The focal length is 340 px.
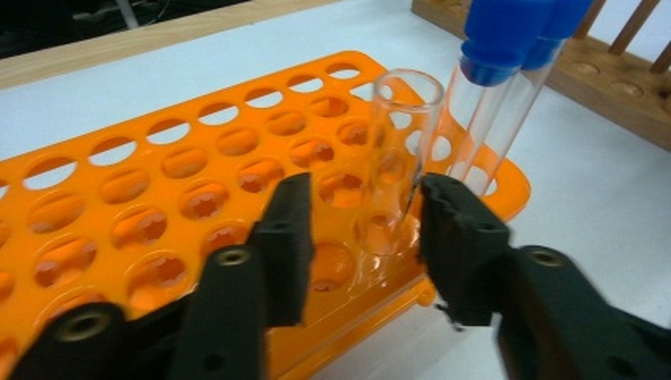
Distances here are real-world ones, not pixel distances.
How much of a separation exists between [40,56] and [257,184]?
0.32 m

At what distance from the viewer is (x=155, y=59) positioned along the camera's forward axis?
0.899ft

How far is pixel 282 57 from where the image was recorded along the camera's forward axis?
277 mm

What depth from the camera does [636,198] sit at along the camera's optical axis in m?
0.19

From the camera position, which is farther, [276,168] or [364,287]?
[276,168]

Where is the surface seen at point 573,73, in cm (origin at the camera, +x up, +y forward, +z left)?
(8.4, 24.3, -16.9)

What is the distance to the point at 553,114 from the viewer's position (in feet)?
0.77

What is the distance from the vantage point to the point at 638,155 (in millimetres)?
210

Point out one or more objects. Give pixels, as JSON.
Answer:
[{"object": "uncapped clear glass tube", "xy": [399, 159]}]

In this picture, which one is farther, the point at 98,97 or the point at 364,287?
the point at 98,97

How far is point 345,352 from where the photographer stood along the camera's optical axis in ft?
0.40

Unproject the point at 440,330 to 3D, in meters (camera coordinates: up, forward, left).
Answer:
(-0.058, 0.142, -0.043)

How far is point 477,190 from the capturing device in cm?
12.5

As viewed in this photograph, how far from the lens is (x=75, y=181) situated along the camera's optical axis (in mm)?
127

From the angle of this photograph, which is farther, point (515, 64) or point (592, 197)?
point (592, 197)

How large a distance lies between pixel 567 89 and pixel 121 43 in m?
0.39

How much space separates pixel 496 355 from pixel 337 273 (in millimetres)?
79

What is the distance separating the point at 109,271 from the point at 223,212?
0.124 ft
